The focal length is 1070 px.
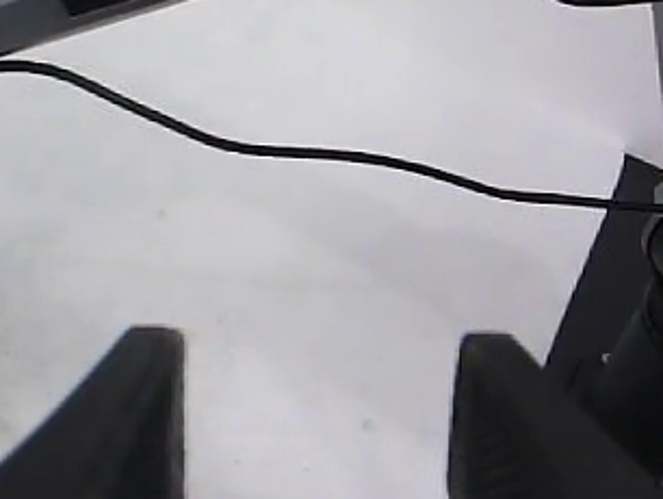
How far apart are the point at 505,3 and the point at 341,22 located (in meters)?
0.141

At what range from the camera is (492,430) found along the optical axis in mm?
105

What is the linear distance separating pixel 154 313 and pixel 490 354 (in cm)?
51.5

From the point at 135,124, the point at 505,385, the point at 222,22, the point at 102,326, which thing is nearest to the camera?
the point at 505,385

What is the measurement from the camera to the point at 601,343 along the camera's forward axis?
0.685 metres

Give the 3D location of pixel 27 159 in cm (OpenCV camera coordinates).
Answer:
(-19.3, -5.7, 67.5)

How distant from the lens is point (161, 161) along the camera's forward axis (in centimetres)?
70.3

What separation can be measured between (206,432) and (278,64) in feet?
1.122

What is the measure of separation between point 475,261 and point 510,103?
0.195m

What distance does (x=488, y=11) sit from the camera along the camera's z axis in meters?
0.823

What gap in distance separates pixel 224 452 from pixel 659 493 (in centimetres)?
48.6

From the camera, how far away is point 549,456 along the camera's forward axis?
9.2cm

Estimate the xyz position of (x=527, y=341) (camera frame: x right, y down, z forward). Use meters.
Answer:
(0.120, 0.055, 0.669)

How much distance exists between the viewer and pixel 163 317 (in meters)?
0.611

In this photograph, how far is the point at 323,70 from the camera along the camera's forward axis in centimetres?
82.0

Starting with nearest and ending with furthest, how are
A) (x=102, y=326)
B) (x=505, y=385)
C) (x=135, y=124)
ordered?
(x=505, y=385)
(x=102, y=326)
(x=135, y=124)

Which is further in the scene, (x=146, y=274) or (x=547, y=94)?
(x=547, y=94)

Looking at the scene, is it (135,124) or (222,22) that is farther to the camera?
(222,22)

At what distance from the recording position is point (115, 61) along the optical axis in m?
0.767

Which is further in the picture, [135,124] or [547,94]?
[547,94]

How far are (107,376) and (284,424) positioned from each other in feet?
1.591

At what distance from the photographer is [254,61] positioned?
0.808 metres

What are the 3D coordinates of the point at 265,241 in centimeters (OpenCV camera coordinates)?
(-4.2, -0.5, 67.4)
